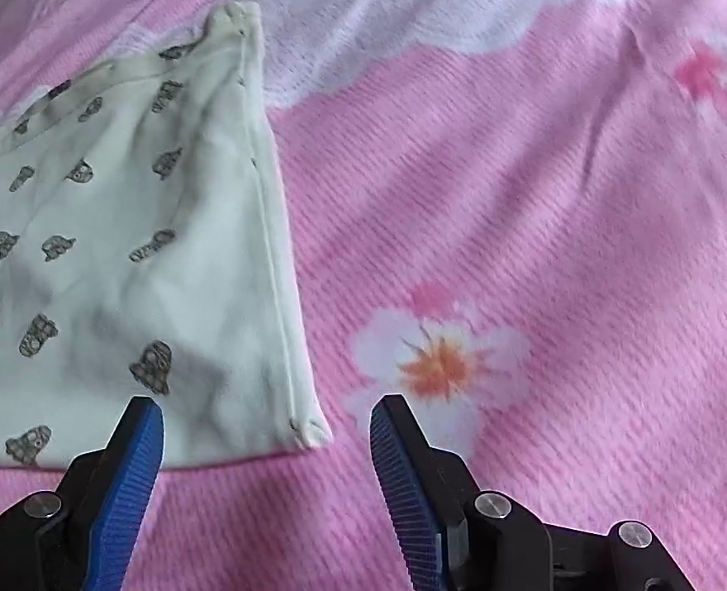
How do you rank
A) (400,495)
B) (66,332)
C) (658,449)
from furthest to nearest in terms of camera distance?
(66,332)
(658,449)
(400,495)

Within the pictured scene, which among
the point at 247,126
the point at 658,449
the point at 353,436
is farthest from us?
the point at 247,126

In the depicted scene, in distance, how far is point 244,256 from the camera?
0.608ft

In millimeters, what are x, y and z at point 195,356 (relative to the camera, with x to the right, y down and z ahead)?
(-57, 22, 168)

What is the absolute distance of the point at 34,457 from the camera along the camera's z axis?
16.3 cm

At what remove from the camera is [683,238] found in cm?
14.6

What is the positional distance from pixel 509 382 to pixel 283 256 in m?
0.092

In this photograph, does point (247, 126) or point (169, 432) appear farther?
point (247, 126)

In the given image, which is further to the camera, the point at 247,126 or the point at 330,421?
the point at 247,126

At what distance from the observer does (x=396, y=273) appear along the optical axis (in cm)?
18.0

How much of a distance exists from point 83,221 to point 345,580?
20.8 centimetres

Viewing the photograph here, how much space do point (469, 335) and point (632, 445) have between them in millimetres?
63

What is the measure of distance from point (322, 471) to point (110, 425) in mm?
83

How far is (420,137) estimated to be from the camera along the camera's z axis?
0.205 metres

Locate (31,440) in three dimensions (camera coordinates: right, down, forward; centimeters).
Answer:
(-13.1, 6.2, 16.8)

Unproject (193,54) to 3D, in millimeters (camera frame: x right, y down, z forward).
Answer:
(-90, -133, 247)

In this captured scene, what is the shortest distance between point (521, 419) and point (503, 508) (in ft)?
0.206

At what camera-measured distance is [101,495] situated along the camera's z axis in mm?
74

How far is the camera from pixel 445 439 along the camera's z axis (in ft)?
0.468

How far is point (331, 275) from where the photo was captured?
0.188m

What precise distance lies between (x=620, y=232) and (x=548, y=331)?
0.045 meters

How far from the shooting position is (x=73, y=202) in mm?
235

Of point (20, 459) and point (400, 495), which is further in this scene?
point (20, 459)
